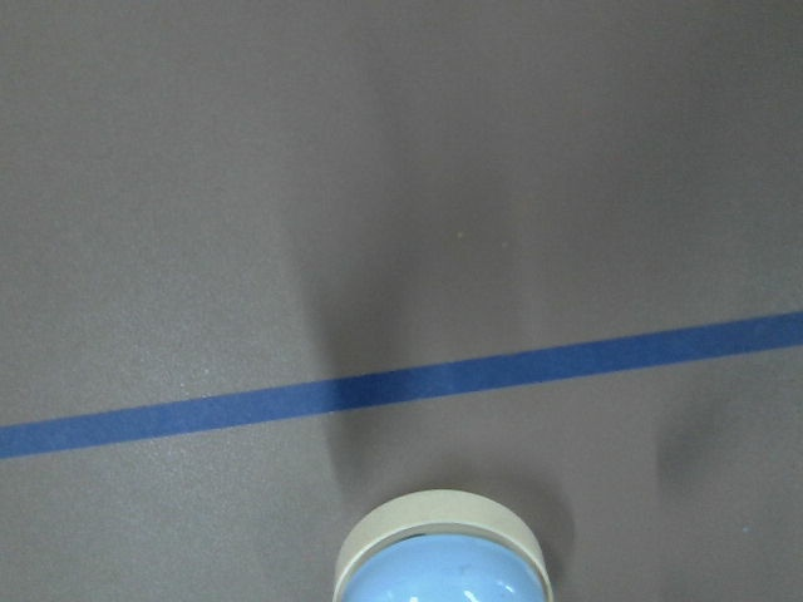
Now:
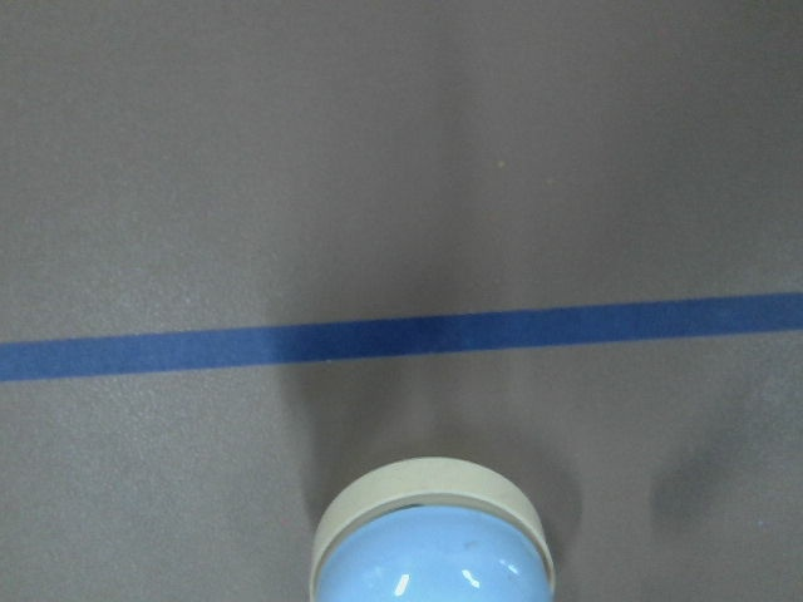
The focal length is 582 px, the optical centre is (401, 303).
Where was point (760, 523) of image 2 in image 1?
[747, 530]
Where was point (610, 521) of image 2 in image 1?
[603, 536]
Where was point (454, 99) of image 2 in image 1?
[415, 184]
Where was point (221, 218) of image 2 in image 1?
[228, 301]
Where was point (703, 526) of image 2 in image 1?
[692, 536]
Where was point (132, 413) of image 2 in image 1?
[168, 469]
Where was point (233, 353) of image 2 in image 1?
[249, 412]
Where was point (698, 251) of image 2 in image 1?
[649, 291]
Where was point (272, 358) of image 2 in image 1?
[283, 414]
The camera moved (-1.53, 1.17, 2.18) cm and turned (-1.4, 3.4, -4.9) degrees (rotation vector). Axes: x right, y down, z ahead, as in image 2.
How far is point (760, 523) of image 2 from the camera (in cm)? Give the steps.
Match in image 1: (747, 530)
Lens distortion: small
Without the rotation = (747, 530) rotated by (1.4, -3.4, 4.9) degrees = (680, 533)
Shift in x = 680 - 760 = -80 px
Pixels from centre = 680 - 401 = 279 px
Depth = (focal length × move right - pixels from centre × move ahead) / shift = (582 × (-1.53) - 279 × 2.18) / (-80) = (-890.46 - 608.22) / (-80) = -1498.68 / (-80) = 18.7 cm
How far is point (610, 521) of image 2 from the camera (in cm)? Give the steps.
Match in image 1: (603, 536)
Lens distortion: small
Without the rotation = (603, 536) rotated by (1.4, -3.4, 4.9) degrees = (544, 530)
Shift in x = 544 - 610 = -66 px
Pixels from centre = 544 - 401 = 143 px
Depth = (focal length × move right - pixels from centre × move ahead) / shift = (582 × (-1.53) - 143 × 2.18) / (-66) = (-890.46 - 311.74) / (-66) = -1202.2 / (-66) = 18.2 cm
